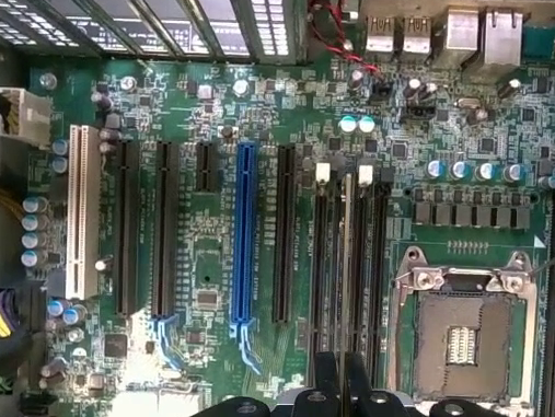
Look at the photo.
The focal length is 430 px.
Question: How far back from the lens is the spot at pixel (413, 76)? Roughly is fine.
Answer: 222 millimeters

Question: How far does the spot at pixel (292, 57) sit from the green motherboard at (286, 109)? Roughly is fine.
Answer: 26 millimeters

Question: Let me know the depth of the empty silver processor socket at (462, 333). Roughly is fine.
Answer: 216 millimeters

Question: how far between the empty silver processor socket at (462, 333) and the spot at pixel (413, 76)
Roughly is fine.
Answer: 136 millimeters

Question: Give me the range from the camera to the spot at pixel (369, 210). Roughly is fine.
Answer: 220 millimeters

